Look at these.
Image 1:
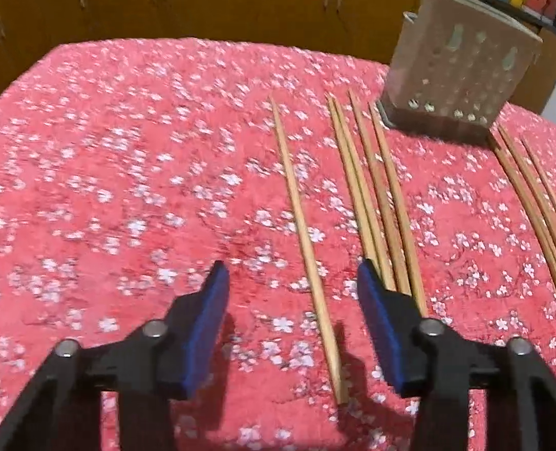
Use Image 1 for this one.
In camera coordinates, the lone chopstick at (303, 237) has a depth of 189 millimeters.
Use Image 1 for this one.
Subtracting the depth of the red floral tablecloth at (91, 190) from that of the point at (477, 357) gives -128 millimeters.
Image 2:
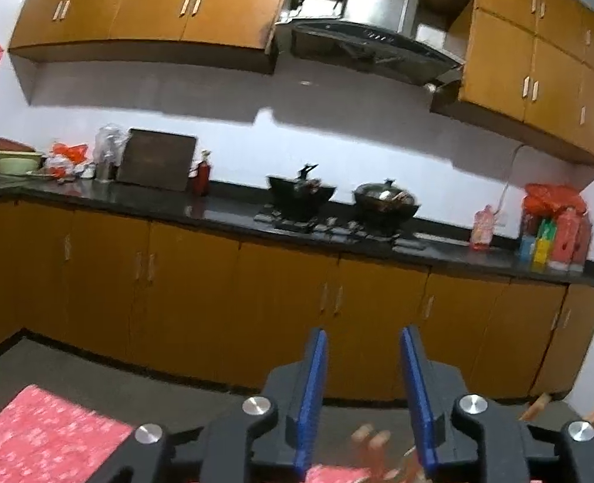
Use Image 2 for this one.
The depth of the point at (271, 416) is 77 millimeters.
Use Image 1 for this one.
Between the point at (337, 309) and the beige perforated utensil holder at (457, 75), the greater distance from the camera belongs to the beige perforated utensil holder at (457, 75).
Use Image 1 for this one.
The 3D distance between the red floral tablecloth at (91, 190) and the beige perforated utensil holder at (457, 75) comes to 318 millimeters.
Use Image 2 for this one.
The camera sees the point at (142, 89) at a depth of 1776 millimeters.
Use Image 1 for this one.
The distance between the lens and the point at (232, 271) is 173 millimeters.
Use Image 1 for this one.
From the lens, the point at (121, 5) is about 1019 millimeters away.
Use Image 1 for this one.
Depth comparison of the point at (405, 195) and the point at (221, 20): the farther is the point at (221, 20).
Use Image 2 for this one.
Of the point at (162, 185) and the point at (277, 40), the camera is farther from the point at (162, 185).
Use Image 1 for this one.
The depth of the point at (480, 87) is 234 millimeters.
